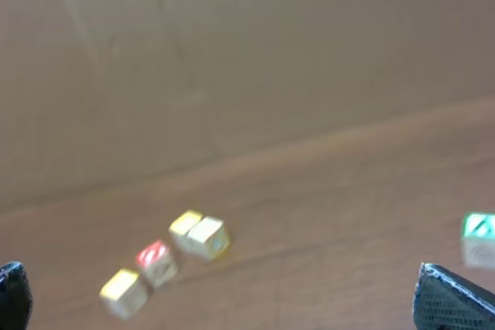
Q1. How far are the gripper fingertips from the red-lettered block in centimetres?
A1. 33.8

